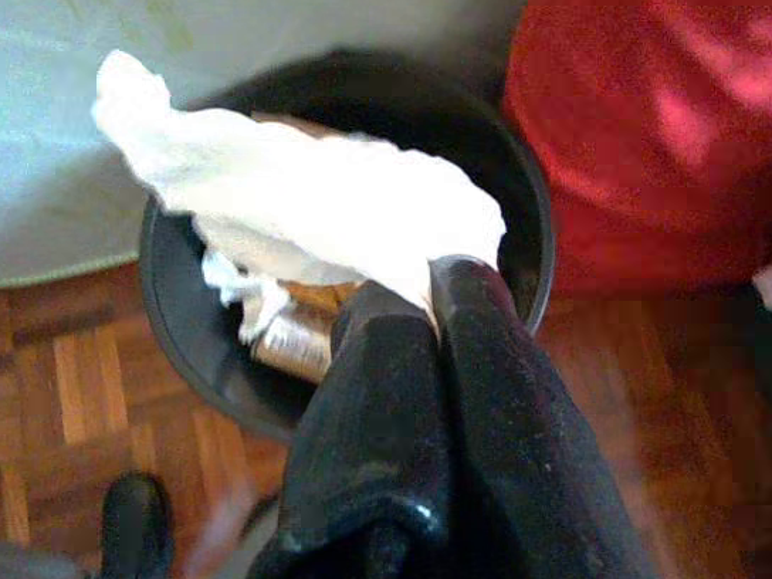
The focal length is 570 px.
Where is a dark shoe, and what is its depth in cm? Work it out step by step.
Position in the image: (138, 539)
Edge pixels: (102, 531), (172, 540)
Size in pixels = sqrt((172 - 102)**2 + (540 - 531)**2) = 71 px
Actual size ~ 7.2 cm
Depth = focal length * actual size / size in pixels = 570 * 7.2 / 71 = 57.8 cm
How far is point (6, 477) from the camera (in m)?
0.667
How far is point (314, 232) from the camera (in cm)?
9.0
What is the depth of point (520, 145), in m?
0.423
